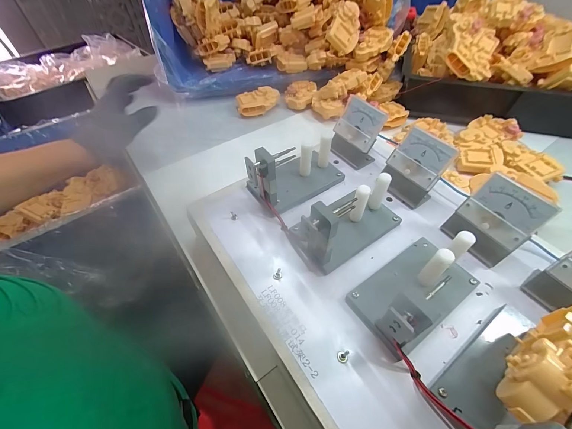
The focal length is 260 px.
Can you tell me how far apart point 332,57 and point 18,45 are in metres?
2.436

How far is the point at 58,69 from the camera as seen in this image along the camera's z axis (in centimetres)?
101.2

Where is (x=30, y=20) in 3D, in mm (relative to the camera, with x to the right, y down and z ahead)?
(-1601, -1217, 1648)

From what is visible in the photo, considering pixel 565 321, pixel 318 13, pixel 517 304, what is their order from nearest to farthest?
pixel 565 321
pixel 517 304
pixel 318 13

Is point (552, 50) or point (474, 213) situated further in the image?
point (552, 50)

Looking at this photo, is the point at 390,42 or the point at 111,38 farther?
the point at 111,38

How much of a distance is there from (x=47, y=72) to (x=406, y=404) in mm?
1478

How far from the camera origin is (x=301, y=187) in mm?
360

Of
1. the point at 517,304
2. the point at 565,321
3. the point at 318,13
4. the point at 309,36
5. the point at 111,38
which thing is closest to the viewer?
the point at 565,321

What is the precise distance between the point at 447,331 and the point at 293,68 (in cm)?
60.9

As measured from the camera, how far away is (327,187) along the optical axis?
363 millimetres

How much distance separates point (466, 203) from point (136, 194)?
0.565m

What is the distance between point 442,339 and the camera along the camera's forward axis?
0.241m

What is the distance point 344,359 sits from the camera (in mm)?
231

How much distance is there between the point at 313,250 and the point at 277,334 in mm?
96

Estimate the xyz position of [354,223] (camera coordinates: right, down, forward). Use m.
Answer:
(0.083, 0.010, 0.316)

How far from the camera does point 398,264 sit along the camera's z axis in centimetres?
28.3

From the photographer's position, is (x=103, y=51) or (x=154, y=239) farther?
(x=103, y=51)

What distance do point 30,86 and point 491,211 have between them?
1289 mm

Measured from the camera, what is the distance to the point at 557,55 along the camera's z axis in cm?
46.4

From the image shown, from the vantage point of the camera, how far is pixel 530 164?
44.7 cm

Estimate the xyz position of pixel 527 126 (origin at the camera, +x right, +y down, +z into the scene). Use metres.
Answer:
(0.502, -0.183, 0.547)

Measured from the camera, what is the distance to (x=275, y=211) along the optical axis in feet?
1.085
